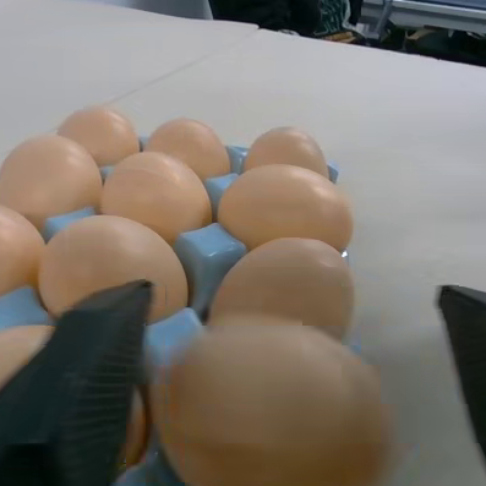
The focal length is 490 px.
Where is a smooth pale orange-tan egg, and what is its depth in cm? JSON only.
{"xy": [153, 190], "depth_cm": 17.4}
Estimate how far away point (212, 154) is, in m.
0.218
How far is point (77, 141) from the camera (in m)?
0.217
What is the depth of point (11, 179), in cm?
18.0
